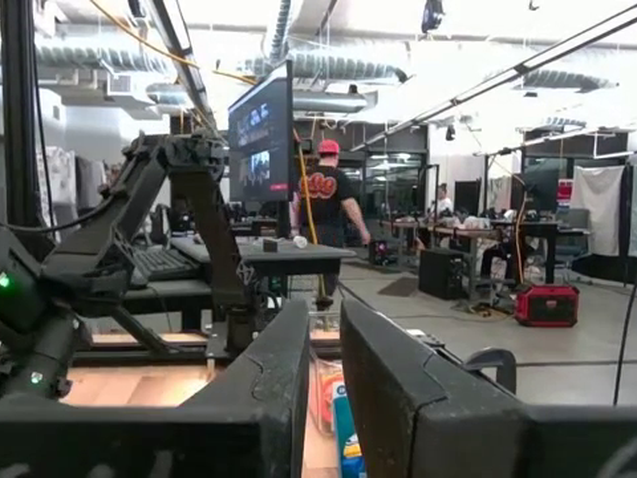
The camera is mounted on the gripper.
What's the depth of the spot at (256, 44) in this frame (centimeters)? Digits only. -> 409.7
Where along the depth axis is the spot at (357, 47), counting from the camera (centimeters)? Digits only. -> 422.7
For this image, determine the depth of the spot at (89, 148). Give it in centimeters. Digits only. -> 458.0
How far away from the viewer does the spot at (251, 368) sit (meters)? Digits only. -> 0.069
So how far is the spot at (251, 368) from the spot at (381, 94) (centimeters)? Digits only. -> 525.0
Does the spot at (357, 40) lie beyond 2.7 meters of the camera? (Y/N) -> Y
